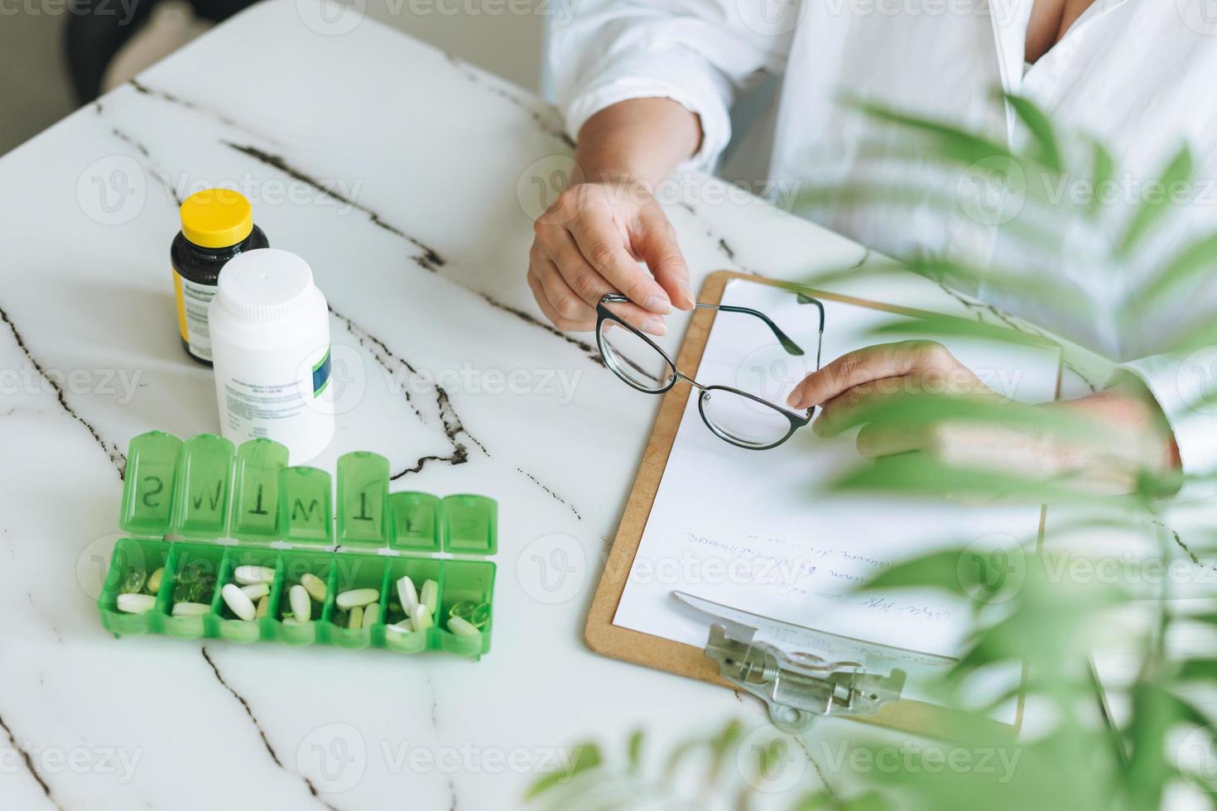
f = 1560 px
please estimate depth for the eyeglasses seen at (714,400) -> about 94.3 centimetres
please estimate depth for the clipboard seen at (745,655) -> about 81.2 centimetres
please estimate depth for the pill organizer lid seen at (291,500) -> about 82.5 centimetres
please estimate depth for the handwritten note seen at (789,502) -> about 89.3 centimetres
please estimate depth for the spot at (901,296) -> about 101.0 centimetres
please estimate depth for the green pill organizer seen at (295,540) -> about 82.9 centimetres
